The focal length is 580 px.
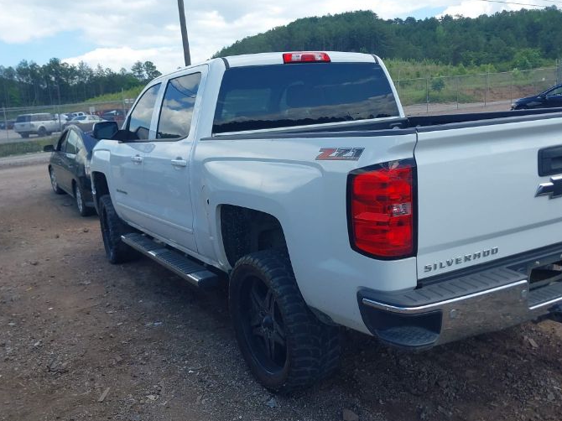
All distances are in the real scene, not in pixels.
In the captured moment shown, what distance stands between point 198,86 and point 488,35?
243 ft

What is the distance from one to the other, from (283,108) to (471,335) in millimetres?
2414

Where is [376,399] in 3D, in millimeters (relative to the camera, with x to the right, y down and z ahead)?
(575, 1142, 3476)

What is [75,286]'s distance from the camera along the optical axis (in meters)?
6.13

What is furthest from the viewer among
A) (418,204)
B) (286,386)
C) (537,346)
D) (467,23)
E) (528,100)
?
(467,23)

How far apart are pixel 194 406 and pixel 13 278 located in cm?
397

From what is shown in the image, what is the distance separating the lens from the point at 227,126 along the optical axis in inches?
171

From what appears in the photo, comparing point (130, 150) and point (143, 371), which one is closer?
point (143, 371)

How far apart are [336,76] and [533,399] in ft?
9.05

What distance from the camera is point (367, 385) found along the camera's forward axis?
364 cm

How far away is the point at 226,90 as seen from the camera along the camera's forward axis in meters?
4.34

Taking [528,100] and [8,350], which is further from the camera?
[528,100]

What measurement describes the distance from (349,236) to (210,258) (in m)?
1.81

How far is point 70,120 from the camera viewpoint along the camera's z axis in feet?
106

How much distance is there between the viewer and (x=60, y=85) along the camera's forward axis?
68432 mm

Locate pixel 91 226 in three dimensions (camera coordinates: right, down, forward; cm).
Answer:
(-305, 25, 927)

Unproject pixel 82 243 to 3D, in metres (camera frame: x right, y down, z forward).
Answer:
(-2.78, 0.46, 8.05)

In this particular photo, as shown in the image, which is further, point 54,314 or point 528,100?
point 528,100

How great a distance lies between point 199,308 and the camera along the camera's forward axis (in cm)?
522

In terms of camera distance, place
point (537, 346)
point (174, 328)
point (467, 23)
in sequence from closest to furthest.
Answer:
point (537, 346) < point (174, 328) < point (467, 23)

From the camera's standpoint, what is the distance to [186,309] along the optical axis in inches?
205

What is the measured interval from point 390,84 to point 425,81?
99.5ft

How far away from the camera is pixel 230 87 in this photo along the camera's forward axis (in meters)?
4.35
